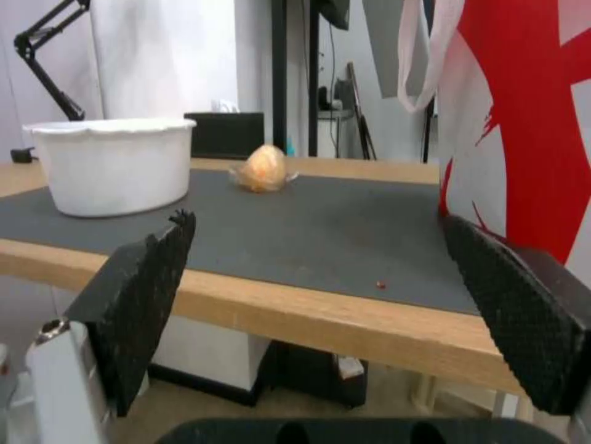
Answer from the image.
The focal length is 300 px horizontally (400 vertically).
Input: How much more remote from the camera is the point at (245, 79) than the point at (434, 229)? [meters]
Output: 0.598 metres
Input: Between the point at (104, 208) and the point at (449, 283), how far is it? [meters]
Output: 0.450 metres
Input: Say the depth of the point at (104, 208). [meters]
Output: 0.426 metres
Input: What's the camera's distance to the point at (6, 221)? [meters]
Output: 0.447 metres
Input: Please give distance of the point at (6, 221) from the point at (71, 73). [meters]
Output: 0.802 metres
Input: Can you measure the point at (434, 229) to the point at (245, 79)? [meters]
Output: 0.787 metres
